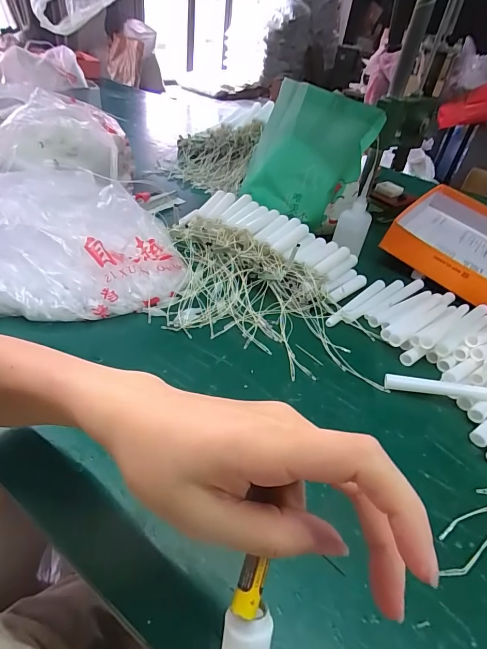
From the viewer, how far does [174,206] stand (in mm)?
775

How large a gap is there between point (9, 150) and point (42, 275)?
0.615 ft

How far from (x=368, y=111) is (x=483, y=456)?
0.457m

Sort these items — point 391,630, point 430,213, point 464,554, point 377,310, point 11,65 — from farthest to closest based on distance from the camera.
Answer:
point 11,65, point 430,213, point 377,310, point 464,554, point 391,630

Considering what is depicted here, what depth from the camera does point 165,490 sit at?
0.150 metres

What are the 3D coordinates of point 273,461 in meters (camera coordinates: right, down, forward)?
(0.011, 0.048, 0.133)

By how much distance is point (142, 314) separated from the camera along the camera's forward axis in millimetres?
500

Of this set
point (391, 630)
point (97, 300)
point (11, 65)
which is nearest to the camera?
point (391, 630)

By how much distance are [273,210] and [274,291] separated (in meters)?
0.167

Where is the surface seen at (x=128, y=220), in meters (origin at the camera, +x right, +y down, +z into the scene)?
(-0.161, -0.146, 0.531)

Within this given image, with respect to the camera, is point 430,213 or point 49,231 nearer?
point 49,231

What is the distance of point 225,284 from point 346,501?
337 millimetres

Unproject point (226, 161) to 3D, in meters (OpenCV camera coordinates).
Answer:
(-0.042, -0.391, 0.910)

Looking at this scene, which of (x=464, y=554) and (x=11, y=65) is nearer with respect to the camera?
(x=464, y=554)

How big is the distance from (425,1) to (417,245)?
1.127ft

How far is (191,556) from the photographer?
0.284 meters

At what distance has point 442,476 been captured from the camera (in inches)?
14.36

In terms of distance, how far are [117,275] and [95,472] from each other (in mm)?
261

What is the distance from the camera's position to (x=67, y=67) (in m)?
1.037

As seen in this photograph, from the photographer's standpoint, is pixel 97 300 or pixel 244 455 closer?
pixel 244 455

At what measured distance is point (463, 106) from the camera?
1.720 metres

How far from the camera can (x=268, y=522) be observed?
0.144 m

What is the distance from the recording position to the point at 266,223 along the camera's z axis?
2.011ft
